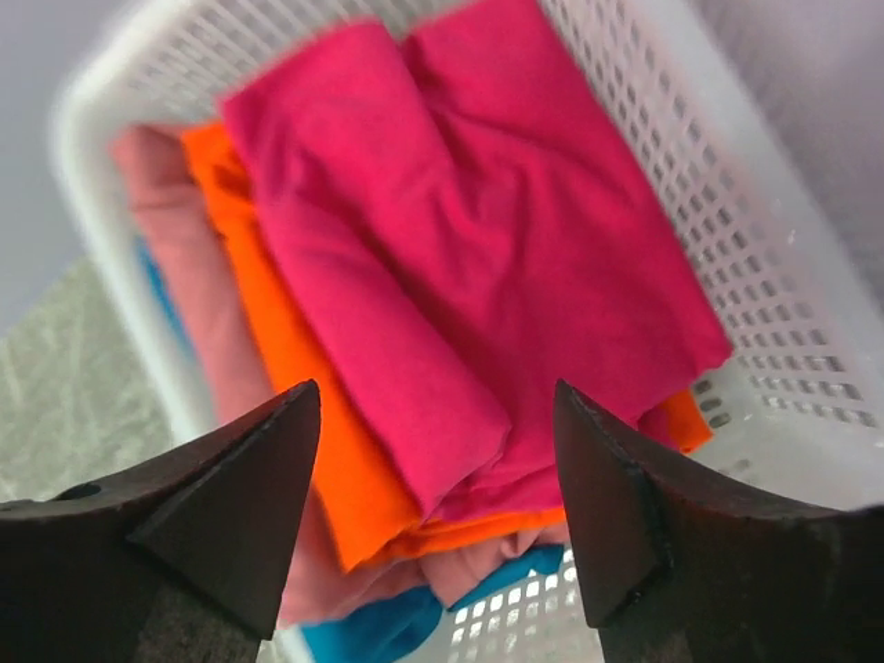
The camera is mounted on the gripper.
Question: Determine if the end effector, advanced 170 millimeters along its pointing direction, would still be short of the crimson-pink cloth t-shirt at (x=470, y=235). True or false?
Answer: false

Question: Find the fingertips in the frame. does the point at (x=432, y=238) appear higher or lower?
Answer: higher

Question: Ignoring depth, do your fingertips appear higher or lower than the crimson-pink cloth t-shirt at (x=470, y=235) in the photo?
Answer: lower

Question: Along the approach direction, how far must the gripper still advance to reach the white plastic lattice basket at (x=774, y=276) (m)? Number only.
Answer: 0.052

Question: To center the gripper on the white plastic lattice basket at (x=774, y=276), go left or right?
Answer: right

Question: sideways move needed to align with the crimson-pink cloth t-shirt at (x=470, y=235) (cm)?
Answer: right by 1.1

